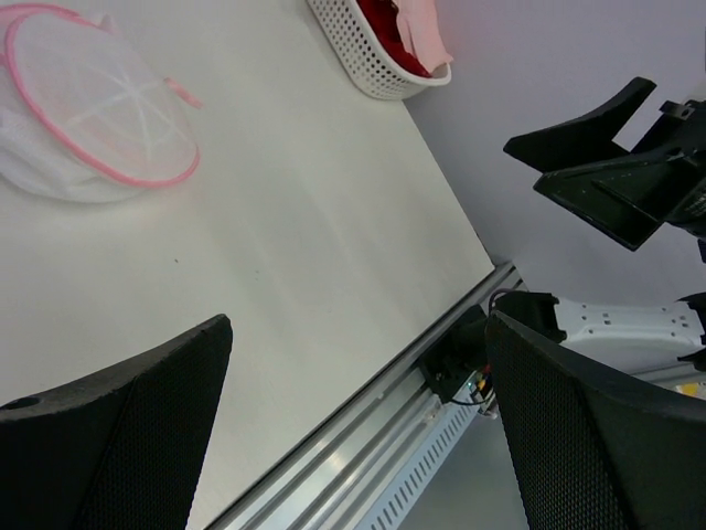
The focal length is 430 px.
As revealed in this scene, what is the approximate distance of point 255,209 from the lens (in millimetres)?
485

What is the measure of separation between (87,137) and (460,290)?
55.2cm

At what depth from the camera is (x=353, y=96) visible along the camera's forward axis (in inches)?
27.87

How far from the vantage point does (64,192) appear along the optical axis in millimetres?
320

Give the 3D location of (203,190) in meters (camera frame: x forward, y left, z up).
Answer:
(0.448, 0.161, 0.081)

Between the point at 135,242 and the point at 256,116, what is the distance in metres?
0.242

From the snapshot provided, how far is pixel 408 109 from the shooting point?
0.891 m

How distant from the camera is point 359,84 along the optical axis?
0.720 m

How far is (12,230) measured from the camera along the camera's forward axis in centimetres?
32.2

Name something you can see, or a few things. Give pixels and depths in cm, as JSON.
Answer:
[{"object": "white lattice basket", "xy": [364, 66], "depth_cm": 68.9}]

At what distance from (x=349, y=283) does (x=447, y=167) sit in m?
0.456

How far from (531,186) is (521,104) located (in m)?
0.147

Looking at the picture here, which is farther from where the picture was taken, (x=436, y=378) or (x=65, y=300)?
(x=436, y=378)

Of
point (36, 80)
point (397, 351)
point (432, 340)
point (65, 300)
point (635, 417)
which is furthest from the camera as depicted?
point (432, 340)

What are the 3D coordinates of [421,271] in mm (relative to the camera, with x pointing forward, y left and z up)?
(654, -95, -4)

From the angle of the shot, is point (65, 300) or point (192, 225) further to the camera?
point (192, 225)

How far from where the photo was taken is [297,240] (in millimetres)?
509

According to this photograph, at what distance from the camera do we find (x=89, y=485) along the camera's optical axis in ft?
0.237
